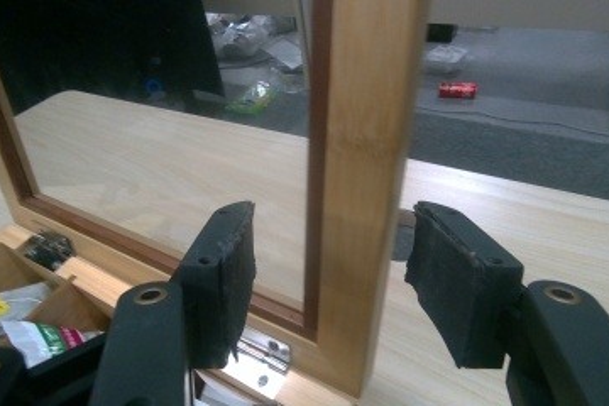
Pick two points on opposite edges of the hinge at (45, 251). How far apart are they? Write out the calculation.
Actual size ≈ 2.2 cm
Edges: (35, 262), (63, 235)
Apparent size = √((63 − 35)² + (262 − 235)²) = 39 px
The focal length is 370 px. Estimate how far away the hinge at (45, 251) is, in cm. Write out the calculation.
Distance = focal length × actual size / apparent size = 370 × 2.2 / 39 = 20.9 cm
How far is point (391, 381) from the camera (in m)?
0.199
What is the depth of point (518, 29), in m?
1.888
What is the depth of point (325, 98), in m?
0.090
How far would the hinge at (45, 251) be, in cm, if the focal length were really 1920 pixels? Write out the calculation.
Distance = focal length × actual size / apparent size = 1920 × 2.2 / 39 = 108.3 cm
